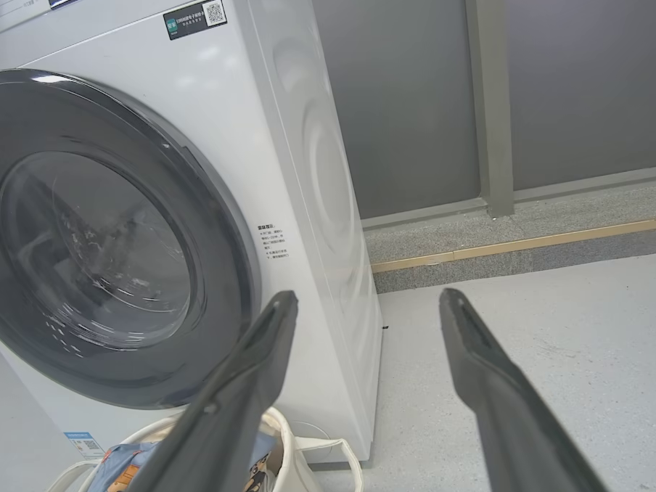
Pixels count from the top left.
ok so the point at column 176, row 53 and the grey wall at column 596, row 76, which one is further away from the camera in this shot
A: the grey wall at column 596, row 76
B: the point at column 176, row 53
A
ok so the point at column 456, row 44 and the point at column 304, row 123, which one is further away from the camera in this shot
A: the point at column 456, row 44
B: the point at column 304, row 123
A
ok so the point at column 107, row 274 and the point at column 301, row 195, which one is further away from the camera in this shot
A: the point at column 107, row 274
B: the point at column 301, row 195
A
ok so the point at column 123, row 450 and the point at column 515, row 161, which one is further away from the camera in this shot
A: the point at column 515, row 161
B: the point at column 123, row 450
A
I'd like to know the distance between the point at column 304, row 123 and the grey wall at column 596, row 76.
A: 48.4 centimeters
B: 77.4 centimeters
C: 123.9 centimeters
C
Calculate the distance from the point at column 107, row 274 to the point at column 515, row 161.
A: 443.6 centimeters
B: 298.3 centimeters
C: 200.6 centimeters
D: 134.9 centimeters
D
